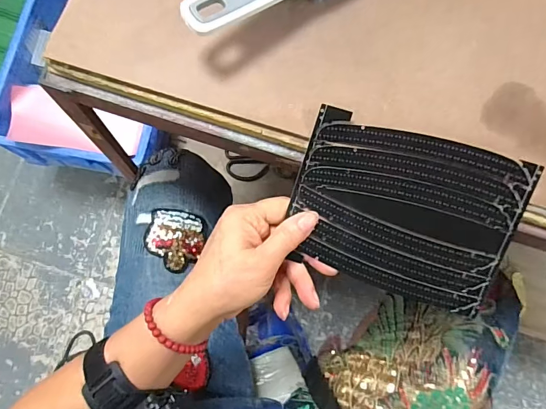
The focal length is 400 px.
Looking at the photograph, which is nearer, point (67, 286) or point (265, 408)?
point (265, 408)

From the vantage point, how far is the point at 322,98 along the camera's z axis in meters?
0.31

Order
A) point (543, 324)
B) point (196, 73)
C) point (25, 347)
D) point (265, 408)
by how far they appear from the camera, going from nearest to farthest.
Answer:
point (196, 73) → point (265, 408) → point (543, 324) → point (25, 347)

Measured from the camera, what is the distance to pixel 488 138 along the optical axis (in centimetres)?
31.1

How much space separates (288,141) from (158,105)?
0.344ft

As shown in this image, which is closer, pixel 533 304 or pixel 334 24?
pixel 334 24

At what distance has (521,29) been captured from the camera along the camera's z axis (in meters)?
0.34

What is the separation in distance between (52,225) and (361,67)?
975 millimetres

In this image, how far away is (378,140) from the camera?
298mm

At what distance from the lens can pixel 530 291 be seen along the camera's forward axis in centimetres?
81.0

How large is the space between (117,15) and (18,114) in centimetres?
66.8

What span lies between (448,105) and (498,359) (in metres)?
0.35

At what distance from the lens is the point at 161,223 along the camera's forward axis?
1.552 feet

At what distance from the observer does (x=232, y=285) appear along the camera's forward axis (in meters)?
0.28

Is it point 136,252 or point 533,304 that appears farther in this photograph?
point 533,304

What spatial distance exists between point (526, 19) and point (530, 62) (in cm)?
4.1

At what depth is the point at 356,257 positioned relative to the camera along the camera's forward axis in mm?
315

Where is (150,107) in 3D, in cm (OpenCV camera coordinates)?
(-9.8, -7.6, 30.5)

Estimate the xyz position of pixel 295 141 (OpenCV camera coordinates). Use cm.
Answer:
(1.5, -4.7, 30.3)

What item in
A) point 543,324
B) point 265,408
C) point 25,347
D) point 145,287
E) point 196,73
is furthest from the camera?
point 25,347

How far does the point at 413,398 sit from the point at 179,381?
0.27 m

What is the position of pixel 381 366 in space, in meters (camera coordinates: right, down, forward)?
(0.128, 0.196, 0.499)

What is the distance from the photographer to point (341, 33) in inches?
12.61
